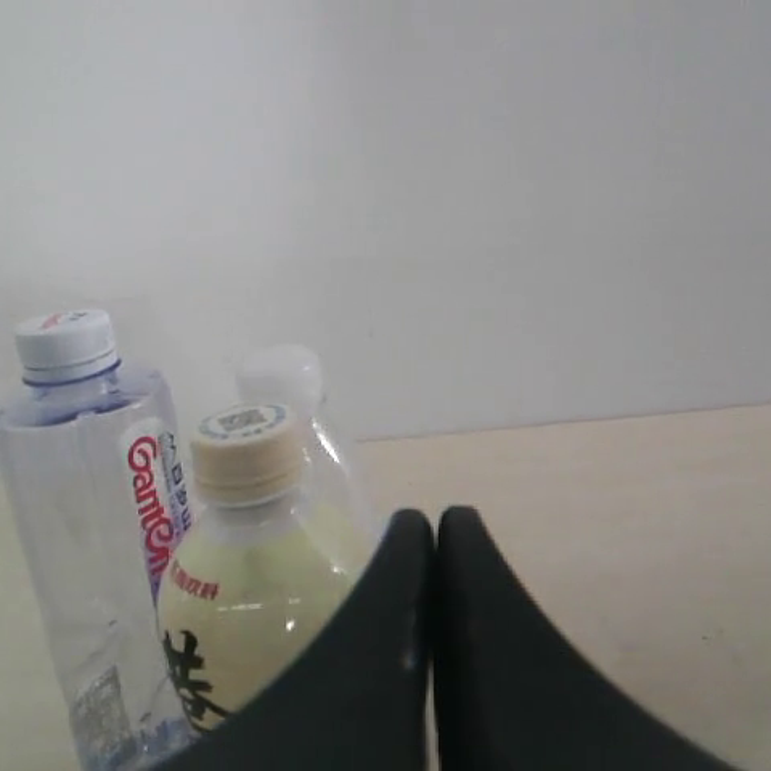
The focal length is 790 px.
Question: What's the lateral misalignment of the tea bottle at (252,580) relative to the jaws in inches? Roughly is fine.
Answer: left 2

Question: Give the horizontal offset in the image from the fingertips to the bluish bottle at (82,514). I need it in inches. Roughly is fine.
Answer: left 5

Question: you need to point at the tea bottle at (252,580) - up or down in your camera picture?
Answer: down

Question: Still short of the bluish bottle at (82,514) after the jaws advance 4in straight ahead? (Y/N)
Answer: Y

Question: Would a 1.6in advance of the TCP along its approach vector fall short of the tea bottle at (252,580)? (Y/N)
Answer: Y

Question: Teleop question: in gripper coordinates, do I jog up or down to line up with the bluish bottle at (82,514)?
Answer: down

